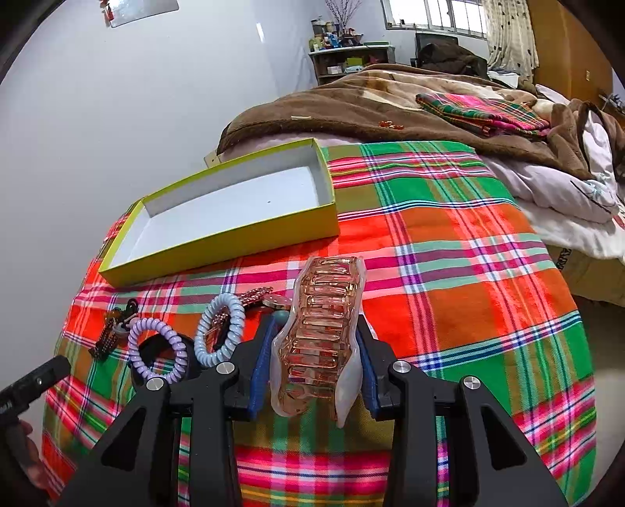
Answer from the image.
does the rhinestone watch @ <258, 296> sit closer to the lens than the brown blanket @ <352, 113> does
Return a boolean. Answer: true
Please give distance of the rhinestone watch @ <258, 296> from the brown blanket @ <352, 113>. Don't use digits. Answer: four hundred fifty-three millimetres
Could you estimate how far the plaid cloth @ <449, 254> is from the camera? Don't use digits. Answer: one hundred fifty-nine millimetres
